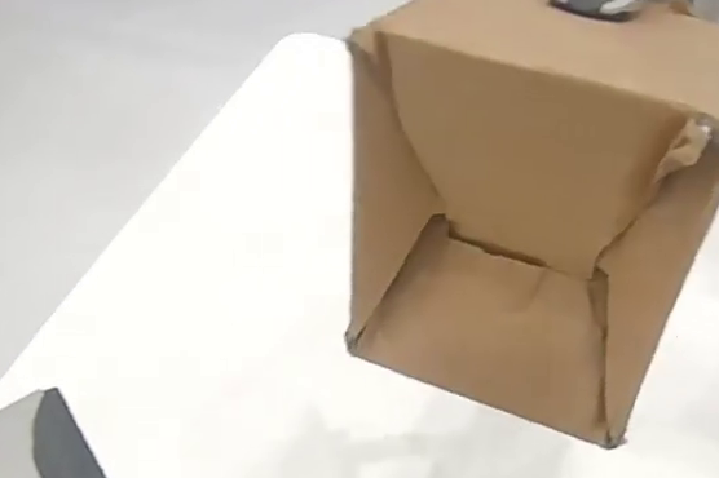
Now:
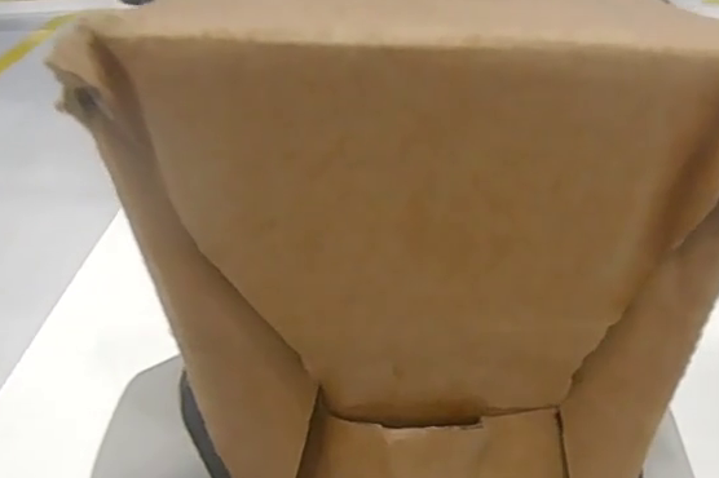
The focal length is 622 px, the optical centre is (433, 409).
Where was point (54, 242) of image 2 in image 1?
[139, 97]
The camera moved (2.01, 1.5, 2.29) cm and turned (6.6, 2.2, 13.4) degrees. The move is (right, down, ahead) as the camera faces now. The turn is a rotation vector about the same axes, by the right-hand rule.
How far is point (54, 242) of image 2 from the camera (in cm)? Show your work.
In image 1: (139, 97)
Lens distortion: too large to triangulate
Depth by eye: about 151.5 cm
